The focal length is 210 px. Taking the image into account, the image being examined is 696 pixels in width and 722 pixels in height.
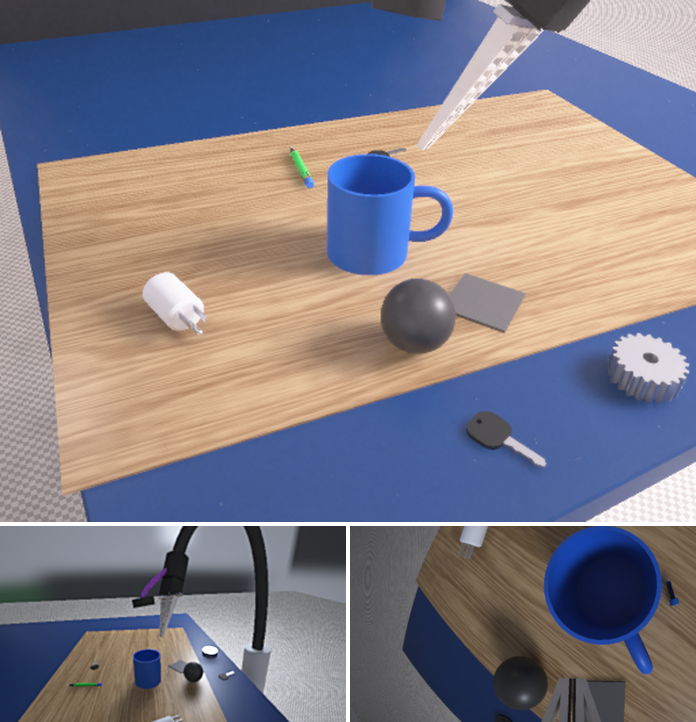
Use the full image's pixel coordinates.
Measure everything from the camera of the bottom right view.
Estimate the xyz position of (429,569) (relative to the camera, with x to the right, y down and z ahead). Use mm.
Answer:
(-159, -84, 321)

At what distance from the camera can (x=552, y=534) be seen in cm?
21.4

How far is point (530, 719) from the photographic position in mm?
252

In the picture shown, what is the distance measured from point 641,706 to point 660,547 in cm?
16.3

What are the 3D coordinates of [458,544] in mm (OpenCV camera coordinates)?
(-98, -111, 284)

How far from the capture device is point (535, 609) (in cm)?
23.1

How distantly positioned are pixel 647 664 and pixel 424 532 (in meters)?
1.771

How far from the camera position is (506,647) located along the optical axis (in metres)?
0.255

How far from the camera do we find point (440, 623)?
0.315m

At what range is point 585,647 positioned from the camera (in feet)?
0.682

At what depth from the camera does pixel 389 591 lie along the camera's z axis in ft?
5.827

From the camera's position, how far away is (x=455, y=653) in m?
0.304

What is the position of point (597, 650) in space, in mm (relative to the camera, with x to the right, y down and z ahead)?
(74, 28, 202)

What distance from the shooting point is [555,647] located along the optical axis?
223mm
